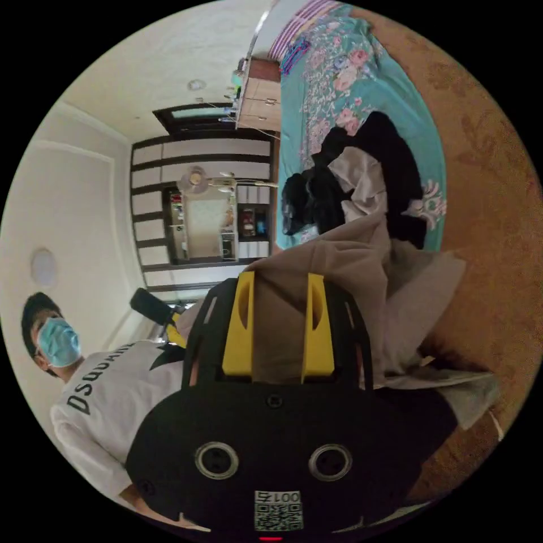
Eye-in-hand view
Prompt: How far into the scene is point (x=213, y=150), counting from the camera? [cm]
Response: The depth of point (x=213, y=150) is 268.3 centimetres.

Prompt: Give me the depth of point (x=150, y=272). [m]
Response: Looking through the camera, point (x=150, y=272) is about 3.197 metres away.

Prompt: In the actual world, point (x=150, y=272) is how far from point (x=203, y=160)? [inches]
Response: From point (x=150, y=272) to point (x=203, y=160) it is 113.2 inches.

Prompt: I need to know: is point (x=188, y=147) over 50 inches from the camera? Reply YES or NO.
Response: YES

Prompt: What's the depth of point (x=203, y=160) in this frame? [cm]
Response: Relative to the camera, point (x=203, y=160) sits at a depth of 274.3 centimetres.

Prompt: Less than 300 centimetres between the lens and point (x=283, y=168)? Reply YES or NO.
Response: YES

